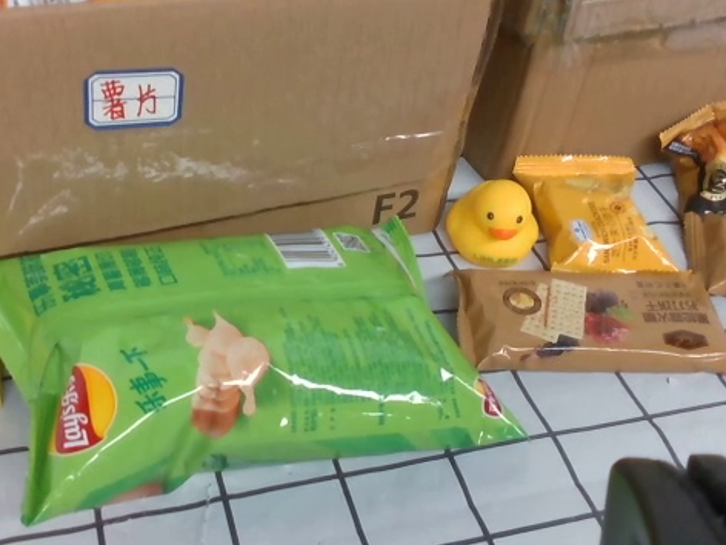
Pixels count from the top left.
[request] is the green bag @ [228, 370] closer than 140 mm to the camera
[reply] No.
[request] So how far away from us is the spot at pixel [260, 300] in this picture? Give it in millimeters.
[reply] 371
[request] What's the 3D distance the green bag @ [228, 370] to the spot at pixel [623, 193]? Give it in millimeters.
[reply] 274
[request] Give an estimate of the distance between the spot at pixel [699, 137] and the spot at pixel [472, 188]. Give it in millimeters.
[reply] 146
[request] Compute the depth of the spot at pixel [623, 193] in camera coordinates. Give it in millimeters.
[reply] 517
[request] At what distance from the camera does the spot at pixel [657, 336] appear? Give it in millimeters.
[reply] 449
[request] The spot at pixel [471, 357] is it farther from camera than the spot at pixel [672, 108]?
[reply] No.
